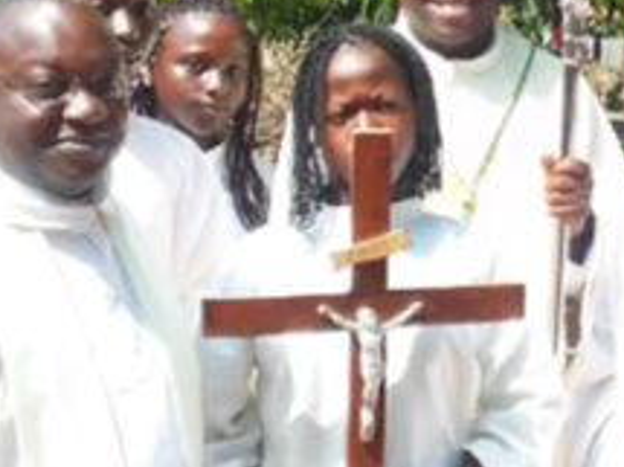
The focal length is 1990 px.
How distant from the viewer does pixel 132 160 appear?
393cm

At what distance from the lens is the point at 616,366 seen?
4009 mm

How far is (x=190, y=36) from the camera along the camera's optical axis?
14.5 feet

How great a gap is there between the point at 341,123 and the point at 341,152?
0.16 feet

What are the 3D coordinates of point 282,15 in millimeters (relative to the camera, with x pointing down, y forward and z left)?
(-933, 8633, 122)

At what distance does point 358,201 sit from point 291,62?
11.5 m

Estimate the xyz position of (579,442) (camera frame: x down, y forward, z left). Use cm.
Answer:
(42, 398, -54)

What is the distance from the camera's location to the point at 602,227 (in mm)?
4168

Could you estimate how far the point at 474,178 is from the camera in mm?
4244

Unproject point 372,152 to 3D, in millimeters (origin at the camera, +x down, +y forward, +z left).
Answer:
(-127, 3131, -96)

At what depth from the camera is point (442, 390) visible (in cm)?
338

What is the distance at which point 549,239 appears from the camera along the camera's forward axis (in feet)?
13.3

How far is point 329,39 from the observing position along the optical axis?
346 cm

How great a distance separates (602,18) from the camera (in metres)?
6.21
